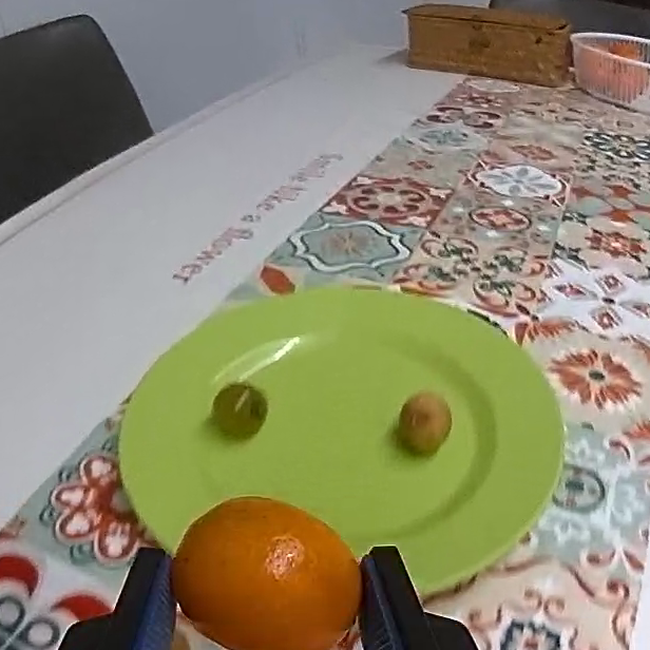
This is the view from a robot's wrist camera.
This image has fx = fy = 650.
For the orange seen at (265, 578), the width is 0.03 m.
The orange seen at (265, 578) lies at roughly 0.11 m from the camera.
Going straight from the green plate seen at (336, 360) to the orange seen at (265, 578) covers 0.27 m.
